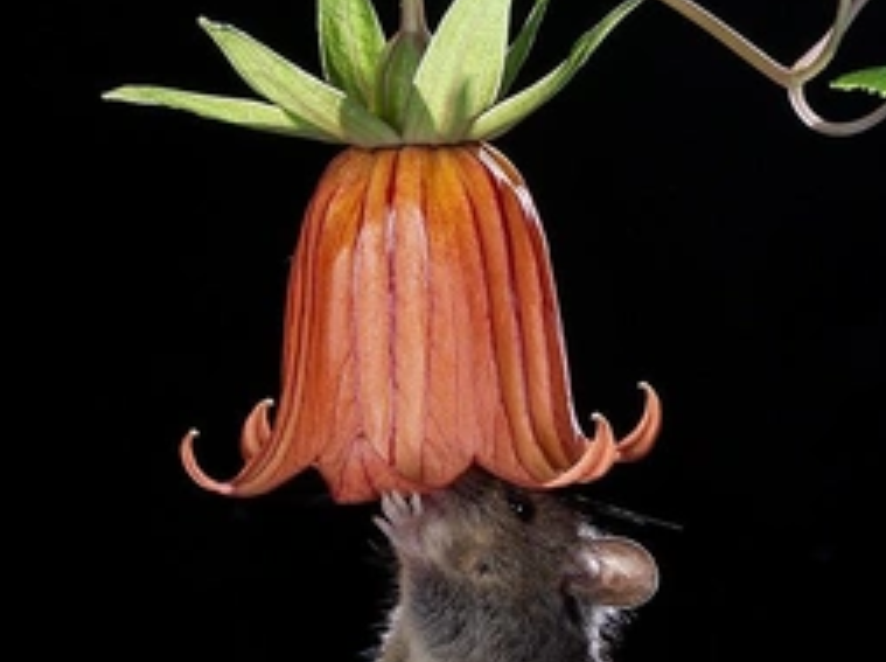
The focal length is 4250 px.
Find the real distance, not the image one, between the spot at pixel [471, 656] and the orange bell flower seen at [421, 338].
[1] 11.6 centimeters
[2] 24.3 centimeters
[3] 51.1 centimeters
1
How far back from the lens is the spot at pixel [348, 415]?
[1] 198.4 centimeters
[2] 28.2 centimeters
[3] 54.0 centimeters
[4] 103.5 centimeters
3
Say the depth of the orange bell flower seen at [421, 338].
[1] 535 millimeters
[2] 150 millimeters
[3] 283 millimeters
1
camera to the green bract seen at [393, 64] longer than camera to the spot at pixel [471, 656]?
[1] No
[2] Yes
1
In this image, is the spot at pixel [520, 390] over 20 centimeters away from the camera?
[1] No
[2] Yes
2
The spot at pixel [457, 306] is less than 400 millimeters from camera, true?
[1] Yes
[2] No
2
